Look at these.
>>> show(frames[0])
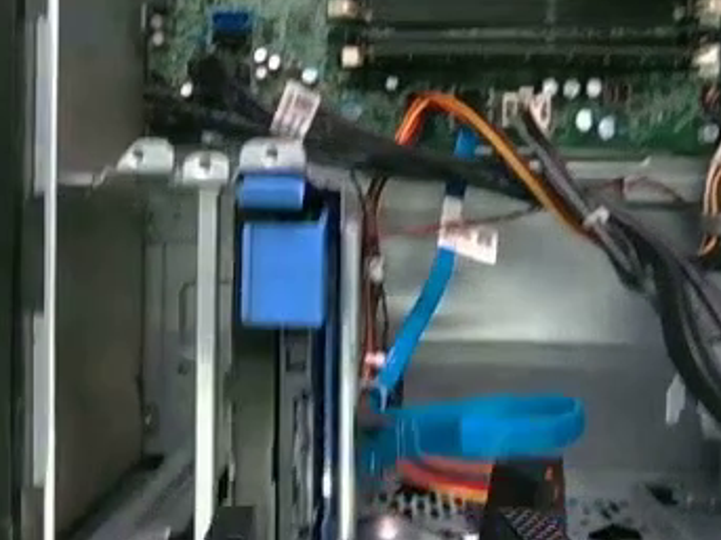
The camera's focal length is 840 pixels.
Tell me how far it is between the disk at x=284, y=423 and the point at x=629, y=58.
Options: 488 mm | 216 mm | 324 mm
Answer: 216 mm
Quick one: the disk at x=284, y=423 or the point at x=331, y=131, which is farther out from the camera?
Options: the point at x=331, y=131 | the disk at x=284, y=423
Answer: the point at x=331, y=131
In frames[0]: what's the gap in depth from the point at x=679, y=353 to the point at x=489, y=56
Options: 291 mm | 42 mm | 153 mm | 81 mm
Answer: 81 mm
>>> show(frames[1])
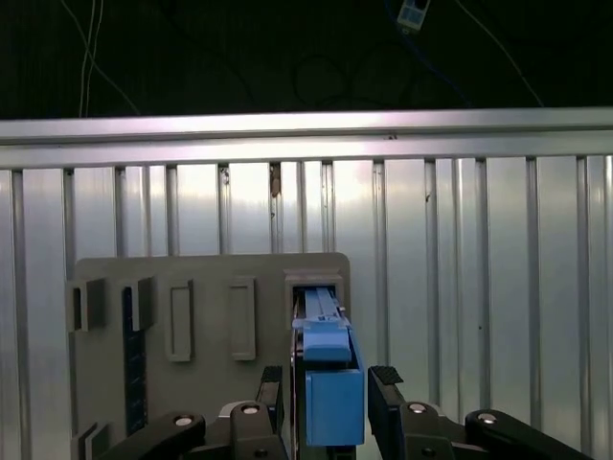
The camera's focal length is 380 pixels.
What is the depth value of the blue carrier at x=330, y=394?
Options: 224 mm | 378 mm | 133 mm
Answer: 133 mm
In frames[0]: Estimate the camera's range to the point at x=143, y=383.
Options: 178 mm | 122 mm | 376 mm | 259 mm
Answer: 376 mm
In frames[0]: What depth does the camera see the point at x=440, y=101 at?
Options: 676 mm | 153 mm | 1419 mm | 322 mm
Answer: 322 mm
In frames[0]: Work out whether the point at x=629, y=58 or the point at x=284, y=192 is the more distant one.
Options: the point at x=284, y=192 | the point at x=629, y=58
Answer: the point at x=629, y=58
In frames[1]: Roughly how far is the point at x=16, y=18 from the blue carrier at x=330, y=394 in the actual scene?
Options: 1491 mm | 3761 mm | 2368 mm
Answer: 1491 mm
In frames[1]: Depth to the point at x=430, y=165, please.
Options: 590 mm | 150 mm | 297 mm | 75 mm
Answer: 297 mm
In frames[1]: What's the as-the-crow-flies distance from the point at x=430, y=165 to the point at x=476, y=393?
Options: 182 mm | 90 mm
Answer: 182 mm
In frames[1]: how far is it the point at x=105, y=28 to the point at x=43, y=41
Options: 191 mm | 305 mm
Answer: 191 mm
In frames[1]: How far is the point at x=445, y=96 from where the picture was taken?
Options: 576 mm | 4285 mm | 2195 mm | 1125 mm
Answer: 1125 mm
